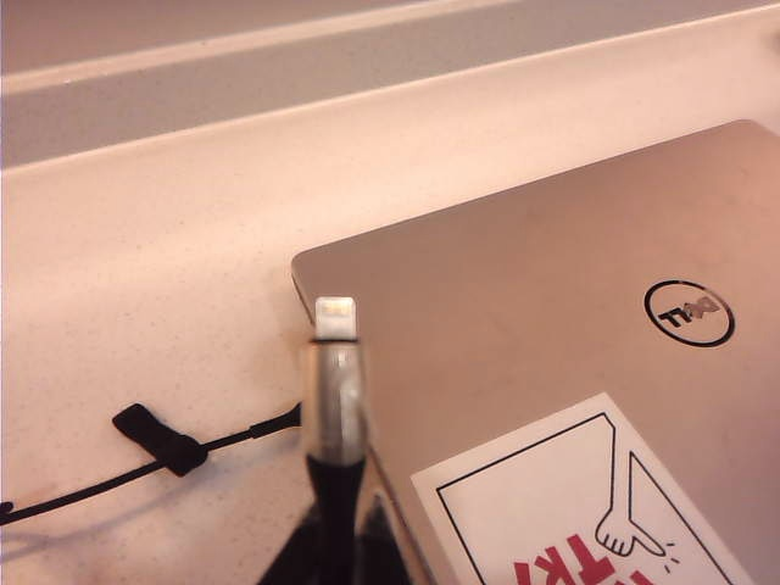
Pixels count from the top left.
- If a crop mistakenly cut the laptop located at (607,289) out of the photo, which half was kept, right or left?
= left
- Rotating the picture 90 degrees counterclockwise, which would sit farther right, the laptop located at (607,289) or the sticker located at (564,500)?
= the sticker
